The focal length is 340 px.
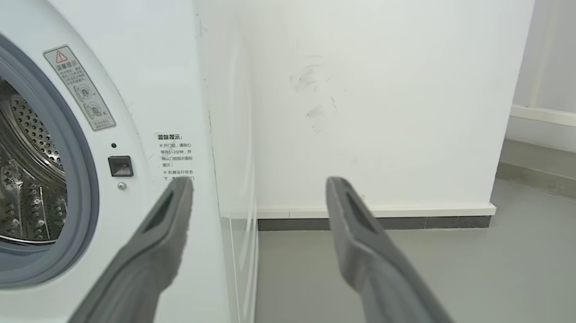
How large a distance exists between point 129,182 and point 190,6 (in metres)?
0.185

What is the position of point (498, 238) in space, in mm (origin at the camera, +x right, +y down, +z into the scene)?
(593, 218, 1005)

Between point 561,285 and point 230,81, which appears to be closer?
point 230,81

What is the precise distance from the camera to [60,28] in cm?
27.6

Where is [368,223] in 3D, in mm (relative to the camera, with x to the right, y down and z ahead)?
(21, 17, 94)

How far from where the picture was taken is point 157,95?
283 mm

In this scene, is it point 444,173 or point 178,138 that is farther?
point 444,173

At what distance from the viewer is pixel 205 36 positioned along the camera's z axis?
28.5cm

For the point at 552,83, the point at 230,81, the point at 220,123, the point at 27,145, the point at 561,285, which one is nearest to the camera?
the point at 220,123

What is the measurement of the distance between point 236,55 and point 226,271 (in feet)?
1.062

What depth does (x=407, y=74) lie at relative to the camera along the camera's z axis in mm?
889

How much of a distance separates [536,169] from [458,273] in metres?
0.665

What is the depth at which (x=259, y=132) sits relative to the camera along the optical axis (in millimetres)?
941

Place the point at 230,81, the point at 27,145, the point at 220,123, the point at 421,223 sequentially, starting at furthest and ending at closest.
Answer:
the point at 421,223 → the point at 27,145 → the point at 230,81 → the point at 220,123

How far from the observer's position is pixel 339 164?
982 millimetres

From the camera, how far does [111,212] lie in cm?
35.1

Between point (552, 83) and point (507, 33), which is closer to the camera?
point (507, 33)

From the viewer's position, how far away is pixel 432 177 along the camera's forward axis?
3.269 feet

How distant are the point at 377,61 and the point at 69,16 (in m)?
0.748

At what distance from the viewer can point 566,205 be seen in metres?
1.158

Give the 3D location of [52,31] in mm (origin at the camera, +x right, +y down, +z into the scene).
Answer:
(-206, -115, 277)

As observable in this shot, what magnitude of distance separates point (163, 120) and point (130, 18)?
8.5cm

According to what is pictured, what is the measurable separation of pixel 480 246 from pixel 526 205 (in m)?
0.332
